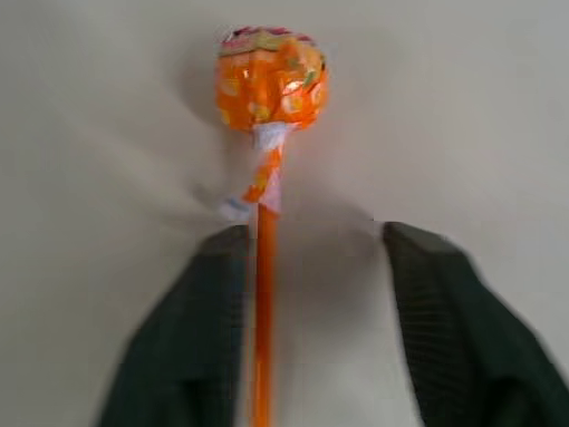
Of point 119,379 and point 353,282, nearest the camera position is point 119,379.
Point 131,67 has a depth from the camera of 11.4 cm.
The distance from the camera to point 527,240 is 10.7 cm.
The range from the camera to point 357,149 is 11.1 cm.
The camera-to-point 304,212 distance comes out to 10.7 cm.
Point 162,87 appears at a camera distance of 11.3 cm.
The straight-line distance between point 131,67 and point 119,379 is 8.1 cm.
